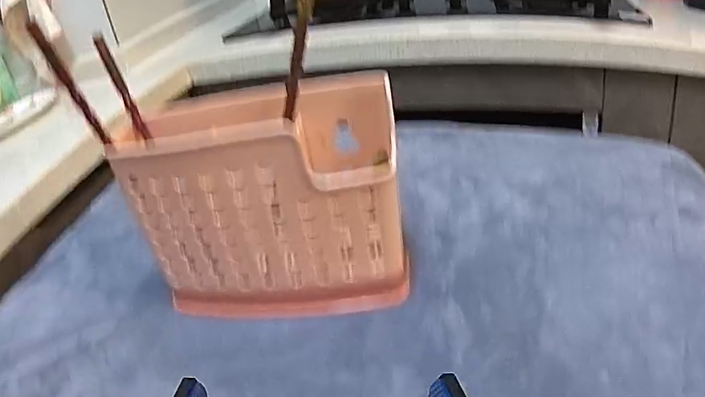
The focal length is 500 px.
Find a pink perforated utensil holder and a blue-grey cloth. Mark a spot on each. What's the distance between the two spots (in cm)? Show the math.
Pink perforated utensil holder: pixel (258, 214), depth ≈ 30.8 cm
Blue-grey cloth: pixel (597, 304), depth ≈ 30.8 cm
Offset across the image ≈ 23.9 cm
Depth offset = 30.8 − 30.8 = 0.0 cm
Distance = √(offset across the image² + depth offset²) = √(23.9² + 0.0²) = 23.9 cm
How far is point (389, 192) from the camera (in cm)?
29.7
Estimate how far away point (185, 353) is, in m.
0.35
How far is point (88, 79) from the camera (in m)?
0.86
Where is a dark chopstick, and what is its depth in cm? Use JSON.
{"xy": [103, 47], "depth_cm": 32.0}
